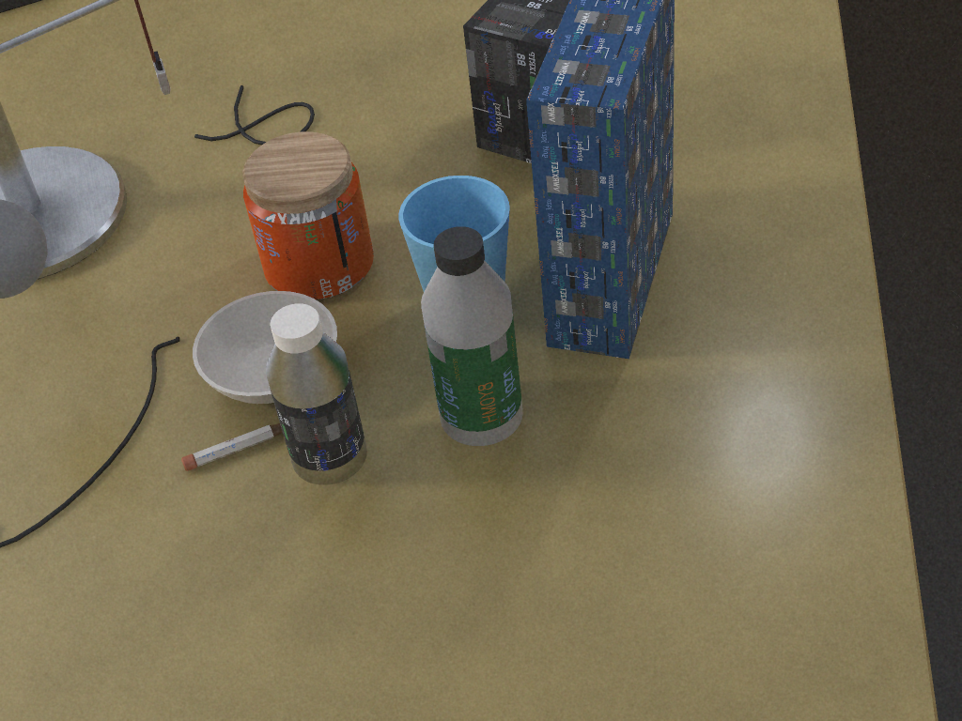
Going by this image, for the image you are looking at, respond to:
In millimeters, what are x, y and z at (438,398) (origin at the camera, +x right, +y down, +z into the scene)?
(-28, 25, 960)

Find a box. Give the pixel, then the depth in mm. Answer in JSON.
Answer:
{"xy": [602, 169], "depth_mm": 893}

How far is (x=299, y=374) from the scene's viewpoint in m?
0.889

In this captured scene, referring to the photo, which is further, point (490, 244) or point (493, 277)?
point (490, 244)

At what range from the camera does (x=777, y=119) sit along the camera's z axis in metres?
1.179

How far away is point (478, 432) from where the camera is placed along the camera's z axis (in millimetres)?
959

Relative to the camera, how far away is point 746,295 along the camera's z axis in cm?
104.4

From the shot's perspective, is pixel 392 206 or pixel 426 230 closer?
pixel 426 230

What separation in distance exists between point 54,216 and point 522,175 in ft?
1.228

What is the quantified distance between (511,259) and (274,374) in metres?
0.260

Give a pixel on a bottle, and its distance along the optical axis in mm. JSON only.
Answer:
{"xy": [472, 342], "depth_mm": 897}

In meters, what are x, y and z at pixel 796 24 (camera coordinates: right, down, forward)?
(0.275, -0.293, 1.267)

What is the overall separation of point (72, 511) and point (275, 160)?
28.4 cm

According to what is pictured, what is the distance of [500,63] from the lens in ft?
3.641

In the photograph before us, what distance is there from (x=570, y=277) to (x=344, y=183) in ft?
0.591

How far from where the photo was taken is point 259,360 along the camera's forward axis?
1.038 meters

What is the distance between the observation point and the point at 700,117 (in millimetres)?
1190

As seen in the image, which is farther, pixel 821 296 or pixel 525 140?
pixel 525 140

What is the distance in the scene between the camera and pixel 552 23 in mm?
1093
